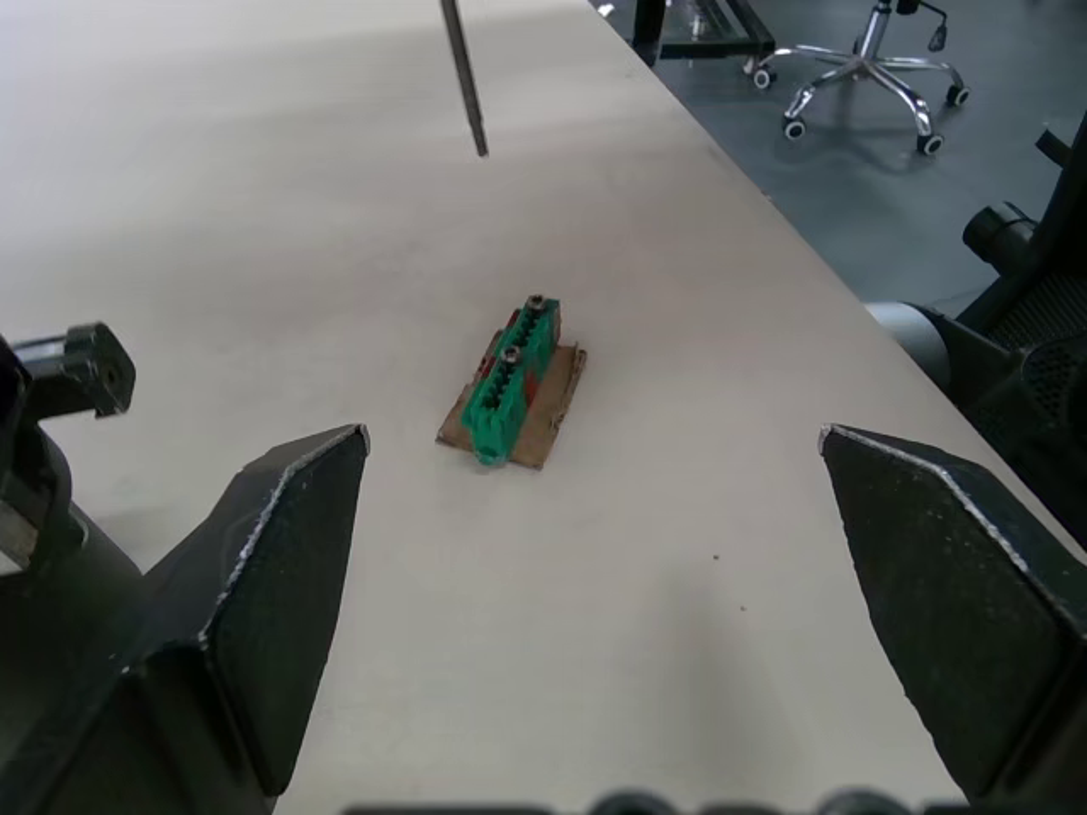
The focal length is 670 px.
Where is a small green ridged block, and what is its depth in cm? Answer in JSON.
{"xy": [496, 408], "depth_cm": 15.7}
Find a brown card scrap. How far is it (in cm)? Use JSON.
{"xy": [549, 408], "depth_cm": 16.6}
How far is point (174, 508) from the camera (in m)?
0.15
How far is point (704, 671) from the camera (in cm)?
12.4
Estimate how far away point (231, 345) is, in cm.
19.0
